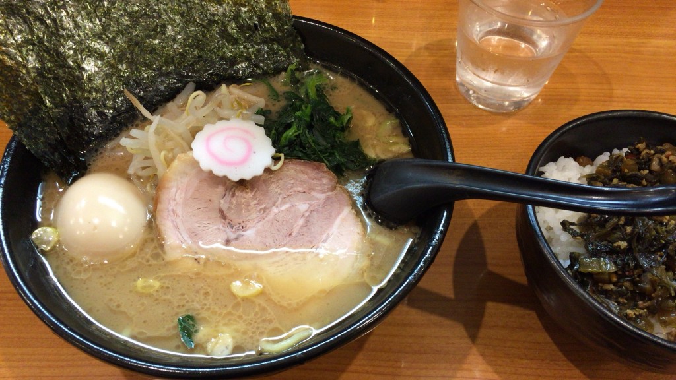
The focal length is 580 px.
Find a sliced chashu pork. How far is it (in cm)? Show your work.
Position in the image: (265, 224)
Edge pixels: (156, 198), (360, 247)
Apparent span = sqrt((360 - 156)**2 + (247 - 198)**2) = 210 px
Real span ~ 10.0 cm
Depth = focal length * real span / apparent span = 580 * 10.0 / 210 = 27.6 cm
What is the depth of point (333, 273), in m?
0.265
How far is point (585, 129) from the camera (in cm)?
28.0
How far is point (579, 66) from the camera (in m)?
0.370
